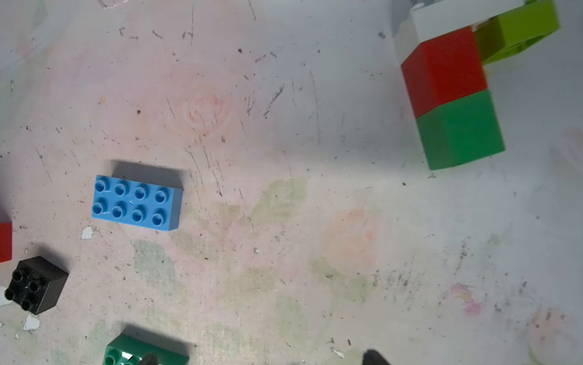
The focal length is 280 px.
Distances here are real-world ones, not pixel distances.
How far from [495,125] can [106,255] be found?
0.303 metres

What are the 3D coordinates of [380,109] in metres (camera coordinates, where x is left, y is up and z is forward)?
(-0.066, 0.051, 0.230)

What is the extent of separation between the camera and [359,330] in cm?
22.2

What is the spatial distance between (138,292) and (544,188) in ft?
1.063

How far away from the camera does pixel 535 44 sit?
0.235 m

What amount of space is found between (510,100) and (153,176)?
279 millimetres

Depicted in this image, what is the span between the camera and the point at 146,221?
200 millimetres

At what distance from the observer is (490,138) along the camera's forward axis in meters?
0.198

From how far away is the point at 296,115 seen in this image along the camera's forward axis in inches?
8.99

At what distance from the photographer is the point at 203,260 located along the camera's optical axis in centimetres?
22.1

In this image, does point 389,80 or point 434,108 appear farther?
point 389,80

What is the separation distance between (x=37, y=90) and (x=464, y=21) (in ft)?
1.093

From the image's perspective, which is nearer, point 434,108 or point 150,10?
point 434,108

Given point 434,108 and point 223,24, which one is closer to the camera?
point 434,108

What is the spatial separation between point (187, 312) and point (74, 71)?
217 mm

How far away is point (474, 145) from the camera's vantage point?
0.198 metres

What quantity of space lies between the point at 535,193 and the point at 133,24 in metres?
0.338

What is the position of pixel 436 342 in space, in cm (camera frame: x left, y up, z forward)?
(-11.0, -11.5, 22.4)

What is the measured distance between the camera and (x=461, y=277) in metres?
0.226

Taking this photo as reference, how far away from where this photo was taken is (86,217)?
220 millimetres

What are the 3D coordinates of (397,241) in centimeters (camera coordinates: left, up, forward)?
(-8.0, -4.3, 22.6)
